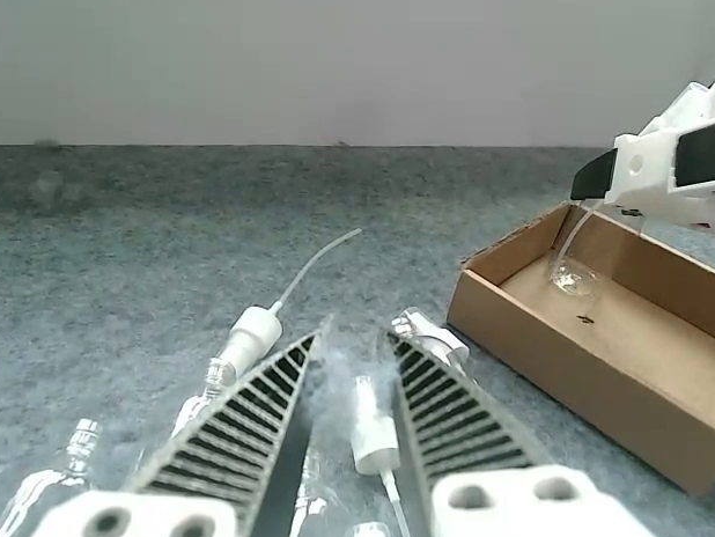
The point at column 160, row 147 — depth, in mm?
Approximately 436 millimeters.
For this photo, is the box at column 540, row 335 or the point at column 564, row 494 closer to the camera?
The point at column 564, row 494.
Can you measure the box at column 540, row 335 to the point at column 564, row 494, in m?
Approximately 0.210 meters.
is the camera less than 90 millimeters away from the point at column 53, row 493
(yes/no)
No.
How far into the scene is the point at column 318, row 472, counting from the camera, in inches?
Approximately 9.1 inches.
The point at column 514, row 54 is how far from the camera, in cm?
Approximately 49.9 centimeters.
